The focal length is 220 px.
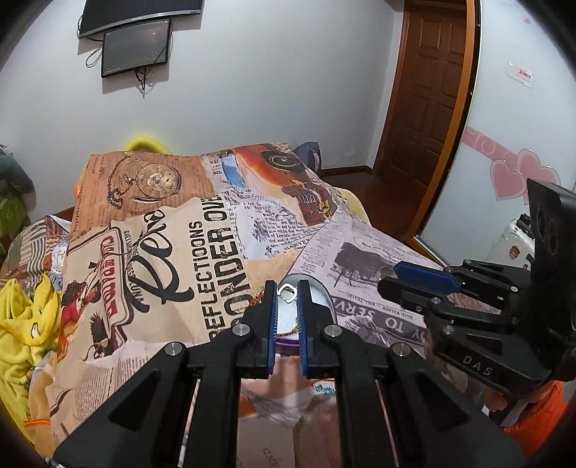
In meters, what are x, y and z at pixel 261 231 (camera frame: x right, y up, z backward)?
(-0.046, 0.001, -0.372)

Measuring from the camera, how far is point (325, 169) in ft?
6.456

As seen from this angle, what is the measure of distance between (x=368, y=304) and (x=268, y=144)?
0.700 meters

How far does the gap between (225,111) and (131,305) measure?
4.375 feet

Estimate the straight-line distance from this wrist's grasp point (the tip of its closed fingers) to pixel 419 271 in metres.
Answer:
0.105

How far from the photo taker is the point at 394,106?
1.663 meters

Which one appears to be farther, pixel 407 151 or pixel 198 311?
pixel 407 151

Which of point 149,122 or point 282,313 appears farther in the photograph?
point 149,122

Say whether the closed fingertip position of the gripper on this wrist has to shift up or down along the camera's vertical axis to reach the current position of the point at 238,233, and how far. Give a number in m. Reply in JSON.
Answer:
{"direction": "up", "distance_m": 0.033}

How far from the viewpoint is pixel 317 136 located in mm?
1693

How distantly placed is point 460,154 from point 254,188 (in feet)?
3.543

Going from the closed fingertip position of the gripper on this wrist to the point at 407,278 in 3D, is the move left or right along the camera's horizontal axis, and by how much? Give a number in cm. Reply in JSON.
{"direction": "right", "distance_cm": 9.7}

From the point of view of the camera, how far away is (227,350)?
66 mm

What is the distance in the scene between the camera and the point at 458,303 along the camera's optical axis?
267 mm

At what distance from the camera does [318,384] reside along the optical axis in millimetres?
187

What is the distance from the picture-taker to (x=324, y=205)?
0.517 meters

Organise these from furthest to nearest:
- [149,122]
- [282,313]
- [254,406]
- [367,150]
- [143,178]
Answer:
[367,150] → [149,122] → [143,178] → [282,313] → [254,406]

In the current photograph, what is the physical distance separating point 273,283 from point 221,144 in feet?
4.720

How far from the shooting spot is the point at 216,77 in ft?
3.399

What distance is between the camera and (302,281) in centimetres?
11.9

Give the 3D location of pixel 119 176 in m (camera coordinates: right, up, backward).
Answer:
(-0.444, 0.146, -0.444)

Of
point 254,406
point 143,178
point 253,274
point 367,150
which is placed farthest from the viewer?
point 367,150

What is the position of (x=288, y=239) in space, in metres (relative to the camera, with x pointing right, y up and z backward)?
(0.000, -0.013, -0.386)

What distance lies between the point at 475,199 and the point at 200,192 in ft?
4.090

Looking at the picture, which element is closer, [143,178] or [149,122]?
[143,178]

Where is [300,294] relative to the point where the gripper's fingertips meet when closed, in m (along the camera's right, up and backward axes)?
(0.006, 0.005, 0.025)

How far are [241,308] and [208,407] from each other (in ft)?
0.757
